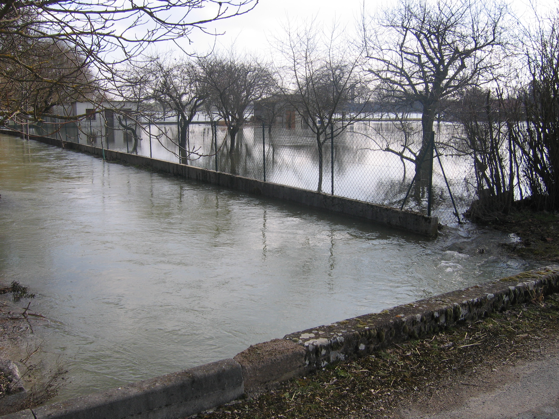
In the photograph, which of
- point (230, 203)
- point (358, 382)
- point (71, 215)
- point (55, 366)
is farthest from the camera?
point (230, 203)

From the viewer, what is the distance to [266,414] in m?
2.51

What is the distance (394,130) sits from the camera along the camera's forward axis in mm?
13750

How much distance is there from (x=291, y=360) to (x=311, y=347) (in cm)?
16

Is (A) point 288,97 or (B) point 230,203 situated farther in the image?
(A) point 288,97

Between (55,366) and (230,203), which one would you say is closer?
(55,366)

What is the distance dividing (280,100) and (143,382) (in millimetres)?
19928

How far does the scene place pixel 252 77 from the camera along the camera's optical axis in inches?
950

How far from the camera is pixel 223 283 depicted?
5.23 m

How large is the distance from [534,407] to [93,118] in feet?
28.0

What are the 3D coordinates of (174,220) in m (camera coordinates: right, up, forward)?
(-2.02, -0.21, 8.59)

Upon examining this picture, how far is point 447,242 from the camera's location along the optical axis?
23.1 feet

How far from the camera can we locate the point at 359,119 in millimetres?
12383

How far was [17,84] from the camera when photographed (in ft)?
21.9

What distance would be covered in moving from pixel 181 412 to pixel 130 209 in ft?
24.8

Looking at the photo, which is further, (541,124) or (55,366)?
(541,124)

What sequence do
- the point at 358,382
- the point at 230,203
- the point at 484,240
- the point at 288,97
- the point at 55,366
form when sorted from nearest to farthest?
the point at 358,382 < the point at 55,366 < the point at 484,240 < the point at 230,203 < the point at 288,97

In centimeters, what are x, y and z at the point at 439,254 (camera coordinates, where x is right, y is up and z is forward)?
(232, -65, 646)

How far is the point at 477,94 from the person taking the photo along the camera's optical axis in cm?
984

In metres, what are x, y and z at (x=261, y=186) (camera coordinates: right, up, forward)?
(-0.47, 0.58, 11.38)

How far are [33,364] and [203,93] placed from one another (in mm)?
20200

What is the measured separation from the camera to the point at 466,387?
2.80 m

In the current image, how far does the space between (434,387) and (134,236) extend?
5700mm
